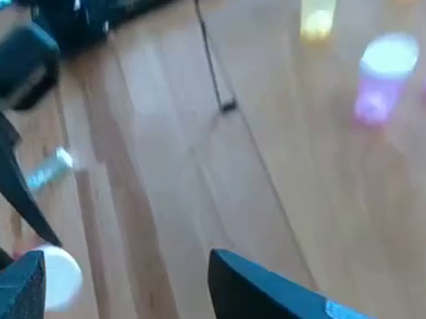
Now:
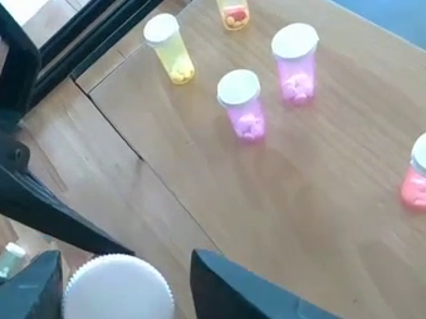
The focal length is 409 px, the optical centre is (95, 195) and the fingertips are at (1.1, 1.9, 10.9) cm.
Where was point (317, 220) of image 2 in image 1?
[409, 229]
